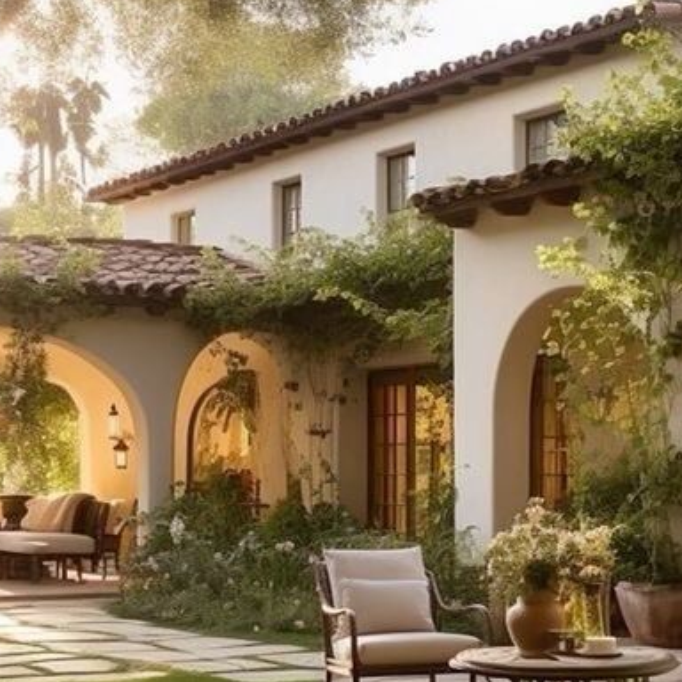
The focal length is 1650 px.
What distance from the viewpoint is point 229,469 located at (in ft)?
65.5

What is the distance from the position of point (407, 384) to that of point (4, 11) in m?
7.95

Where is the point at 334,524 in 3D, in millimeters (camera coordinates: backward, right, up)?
(-16452, -62, -1841)

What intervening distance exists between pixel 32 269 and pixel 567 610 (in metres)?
8.92

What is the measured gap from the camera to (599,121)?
11193 millimetres

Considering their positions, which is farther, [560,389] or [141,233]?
[141,233]

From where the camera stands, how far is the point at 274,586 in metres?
14.3

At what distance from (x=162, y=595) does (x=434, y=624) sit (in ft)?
19.1

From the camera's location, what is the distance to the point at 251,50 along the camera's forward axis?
1065cm

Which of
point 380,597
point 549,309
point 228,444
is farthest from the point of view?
point 228,444

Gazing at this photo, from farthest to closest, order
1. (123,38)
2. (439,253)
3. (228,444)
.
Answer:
(228,444), (439,253), (123,38)

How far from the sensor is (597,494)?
11.9 metres

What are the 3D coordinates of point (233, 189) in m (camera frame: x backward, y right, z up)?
(-21.02, -1.37, 1.93)

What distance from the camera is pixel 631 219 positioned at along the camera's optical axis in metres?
11.4

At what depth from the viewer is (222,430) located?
2055 cm

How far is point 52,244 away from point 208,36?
23.4 ft

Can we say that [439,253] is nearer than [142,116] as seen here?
Yes

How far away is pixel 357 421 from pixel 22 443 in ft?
15.1

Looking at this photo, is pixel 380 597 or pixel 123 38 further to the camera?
pixel 123 38

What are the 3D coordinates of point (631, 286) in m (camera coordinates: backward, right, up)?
(-11.45, 2.01, 0.37)

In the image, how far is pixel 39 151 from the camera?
48.0 m

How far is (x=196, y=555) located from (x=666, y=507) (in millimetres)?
5184

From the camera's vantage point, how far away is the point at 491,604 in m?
12.3
